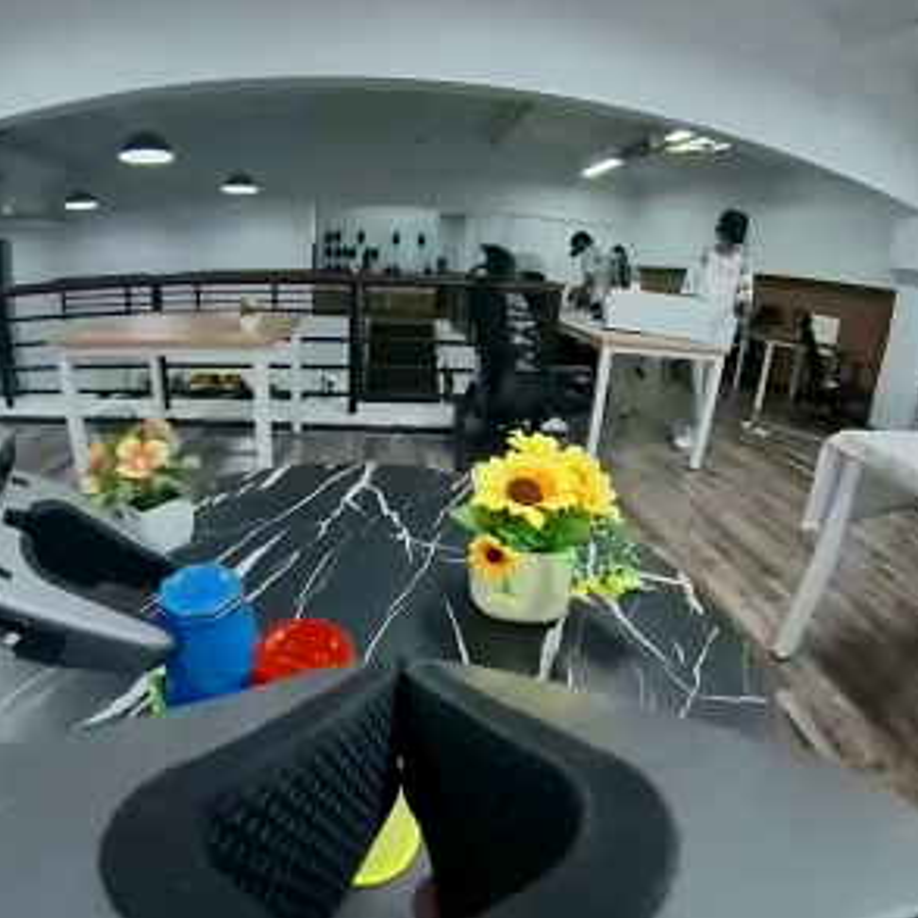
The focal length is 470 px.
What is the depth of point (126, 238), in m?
4.464
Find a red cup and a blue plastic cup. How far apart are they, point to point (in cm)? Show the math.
Red cup: at (304, 644), depth ~ 21.6 cm
Blue plastic cup: at (207, 610), depth ~ 22.7 cm
Offset across the image ~ 5.5 cm
Depth offset = 22.7 - 21.6 = 1.1 cm
Distance = sqrt(offset across the image**2 + depth offset**2) = sqrt(5.5**2 + 1.1**2) = 5.6 cm
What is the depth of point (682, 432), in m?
3.017
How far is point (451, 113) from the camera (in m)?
4.435
